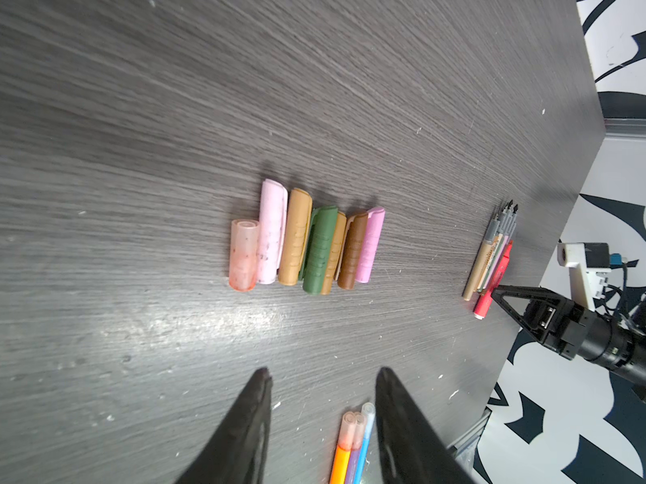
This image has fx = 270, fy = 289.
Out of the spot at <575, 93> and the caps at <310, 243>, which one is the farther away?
The spot at <575, 93>, by depth.
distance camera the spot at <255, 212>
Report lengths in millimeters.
Looks like 159 mm.
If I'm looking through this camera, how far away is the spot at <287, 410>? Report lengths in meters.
Its depth is about 0.24 m.
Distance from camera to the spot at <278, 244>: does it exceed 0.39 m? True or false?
False.
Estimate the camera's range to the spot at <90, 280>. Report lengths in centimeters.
The spot at <90, 280> sits about 12 cm away.
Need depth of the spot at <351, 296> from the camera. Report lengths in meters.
I'd estimate 0.24 m.
